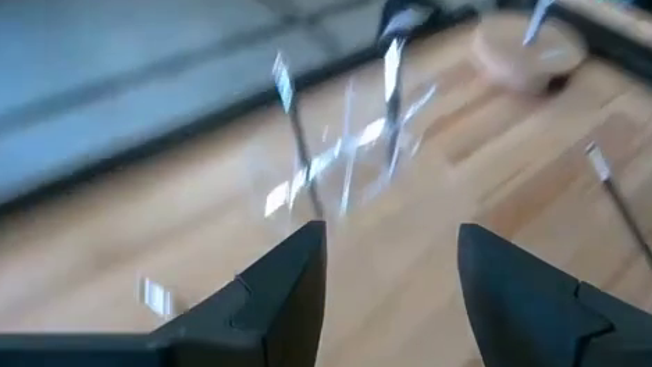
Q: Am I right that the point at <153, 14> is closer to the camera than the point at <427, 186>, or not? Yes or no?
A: No
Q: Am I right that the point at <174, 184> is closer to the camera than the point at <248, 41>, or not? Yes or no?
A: Yes
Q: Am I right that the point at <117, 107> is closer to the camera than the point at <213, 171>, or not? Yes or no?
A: No
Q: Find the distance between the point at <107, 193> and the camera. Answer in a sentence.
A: Its depth is about 41.2 centimetres.
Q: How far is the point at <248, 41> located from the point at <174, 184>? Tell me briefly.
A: 174.2 centimetres or so.
